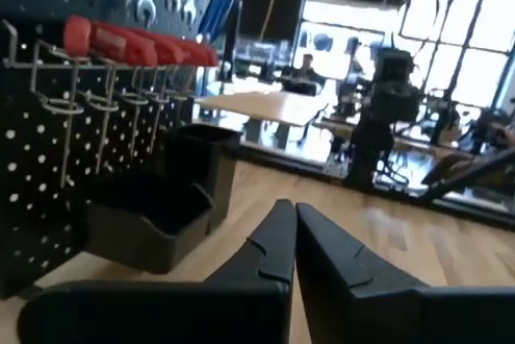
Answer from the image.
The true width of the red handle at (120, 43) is 2.9 cm.
